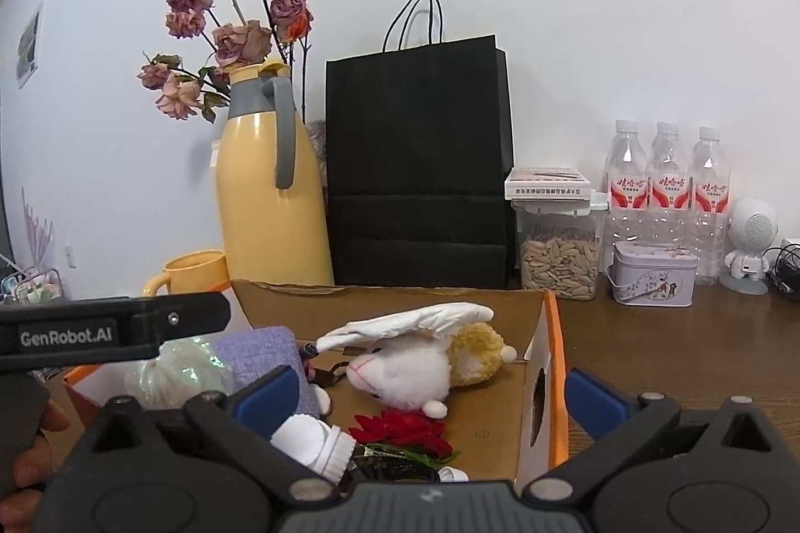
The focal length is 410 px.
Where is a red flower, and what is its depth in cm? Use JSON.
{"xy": [411, 430], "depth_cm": 22.0}
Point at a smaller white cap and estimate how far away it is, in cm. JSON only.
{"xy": [623, 125], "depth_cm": 49.3}
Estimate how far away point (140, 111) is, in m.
0.79
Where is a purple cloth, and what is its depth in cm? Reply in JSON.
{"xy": [253, 353], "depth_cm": 26.6}
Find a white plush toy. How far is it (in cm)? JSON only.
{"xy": [411, 366], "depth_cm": 23.3}
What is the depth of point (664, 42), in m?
0.45
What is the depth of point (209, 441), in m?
0.07
